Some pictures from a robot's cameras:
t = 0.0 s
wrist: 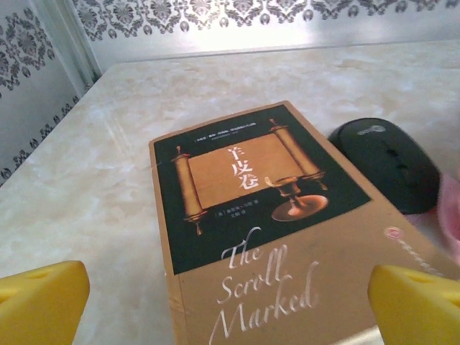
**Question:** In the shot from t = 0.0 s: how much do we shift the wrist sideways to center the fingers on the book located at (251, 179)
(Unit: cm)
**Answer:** My estimate is 1.8 cm right.

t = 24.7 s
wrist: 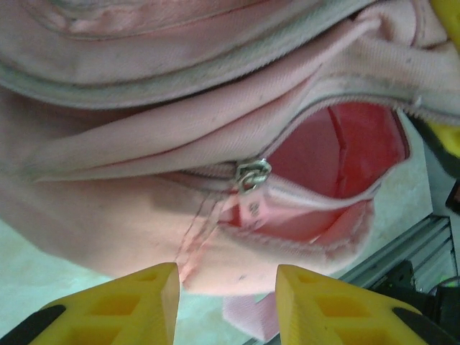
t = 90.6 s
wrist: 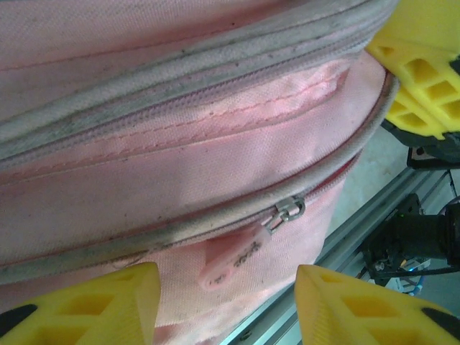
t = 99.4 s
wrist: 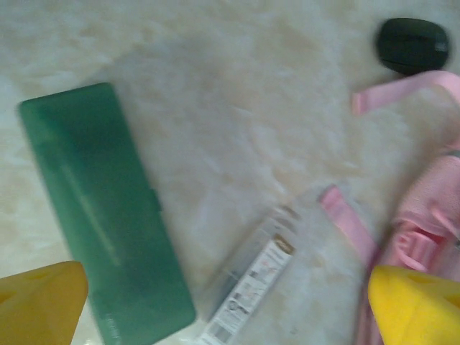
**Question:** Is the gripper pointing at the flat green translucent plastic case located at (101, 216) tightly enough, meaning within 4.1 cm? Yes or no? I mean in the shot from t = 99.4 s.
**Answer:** no

